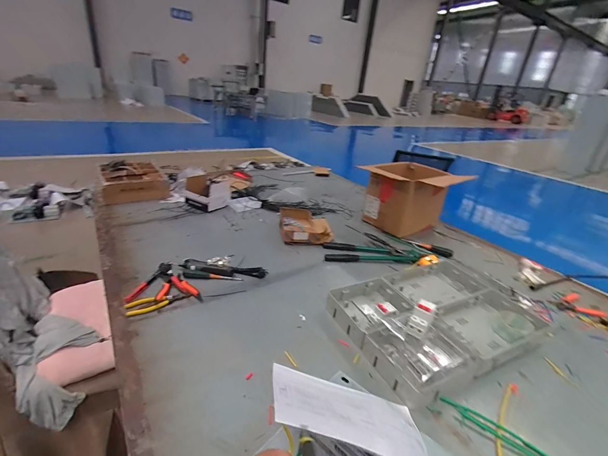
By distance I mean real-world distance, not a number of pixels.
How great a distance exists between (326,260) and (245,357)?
1.595ft

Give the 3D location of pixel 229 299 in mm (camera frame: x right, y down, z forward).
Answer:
(-213, 205, 882)

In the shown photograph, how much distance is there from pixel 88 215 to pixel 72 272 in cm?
97.2

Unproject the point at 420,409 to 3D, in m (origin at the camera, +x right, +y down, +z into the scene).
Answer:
(0.240, 0.375, 0.637)

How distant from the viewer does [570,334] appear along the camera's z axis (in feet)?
2.91

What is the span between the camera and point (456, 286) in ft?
3.41

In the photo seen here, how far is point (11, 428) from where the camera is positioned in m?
0.73

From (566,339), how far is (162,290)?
1.14 meters

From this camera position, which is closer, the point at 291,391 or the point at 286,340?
the point at 291,391

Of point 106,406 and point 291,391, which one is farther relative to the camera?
point 106,406

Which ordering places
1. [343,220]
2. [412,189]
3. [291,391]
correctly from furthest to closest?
1. [343,220]
2. [412,189]
3. [291,391]

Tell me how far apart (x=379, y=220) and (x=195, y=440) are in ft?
3.64

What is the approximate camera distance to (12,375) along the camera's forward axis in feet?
2.42

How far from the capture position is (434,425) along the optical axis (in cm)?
61.2

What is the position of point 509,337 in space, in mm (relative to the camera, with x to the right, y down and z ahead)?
(541, 289, 816)

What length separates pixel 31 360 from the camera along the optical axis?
31.18 inches

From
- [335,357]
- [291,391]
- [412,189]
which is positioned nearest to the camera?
[291,391]

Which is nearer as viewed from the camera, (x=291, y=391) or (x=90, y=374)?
(x=291, y=391)

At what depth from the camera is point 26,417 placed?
72.6cm

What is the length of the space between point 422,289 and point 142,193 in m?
1.22

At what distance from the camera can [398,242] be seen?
4.214ft

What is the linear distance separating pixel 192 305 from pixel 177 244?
0.32m

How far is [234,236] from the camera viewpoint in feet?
4.01
